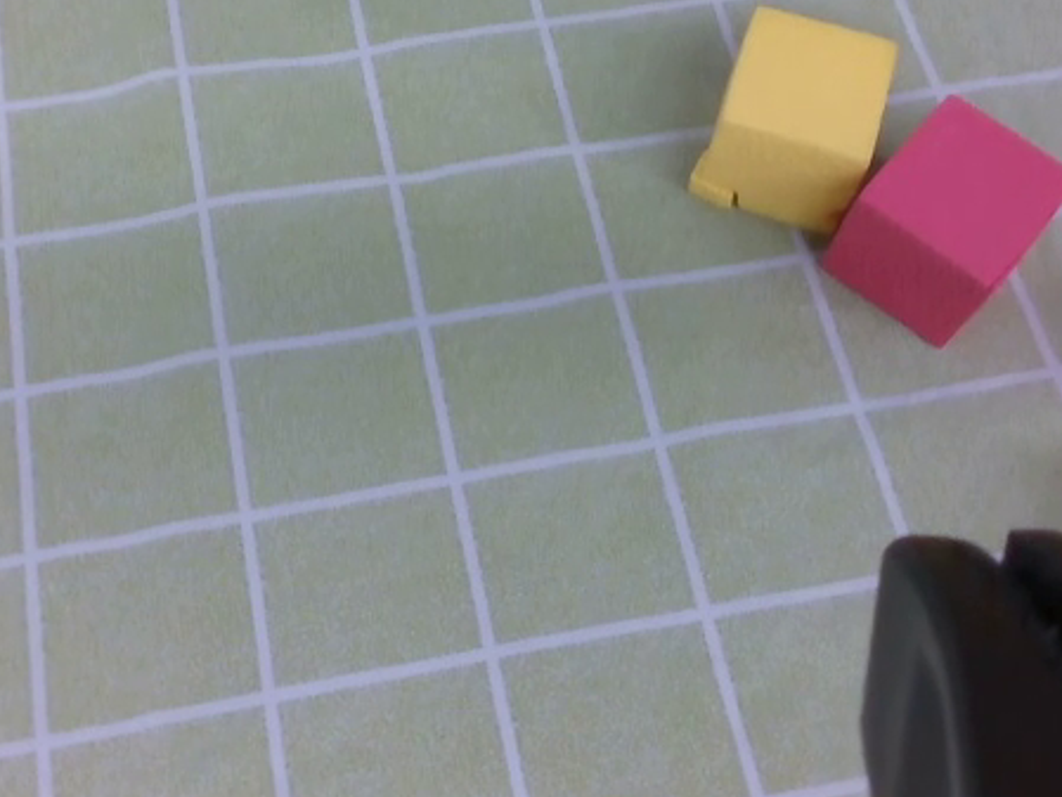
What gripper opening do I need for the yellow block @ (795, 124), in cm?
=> For the yellow block @ (795, 124), the width is 4 centimetres.
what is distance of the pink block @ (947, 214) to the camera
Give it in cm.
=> The pink block @ (947, 214) lies at roughly 32 centimetres from the camera.
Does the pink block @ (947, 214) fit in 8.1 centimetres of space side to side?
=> Yes
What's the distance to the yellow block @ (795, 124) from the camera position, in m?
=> From the viewpoint of this photo, the yellow block @ (795, 124) is 0.33 metres away.
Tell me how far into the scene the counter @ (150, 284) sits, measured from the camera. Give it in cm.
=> The distance from the camera to the counter @ (150, 284) is 36 centimetres.
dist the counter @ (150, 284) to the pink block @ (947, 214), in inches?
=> The counter @ (150, 284) and the pink block @ (947, 214) are 7 inches apart.
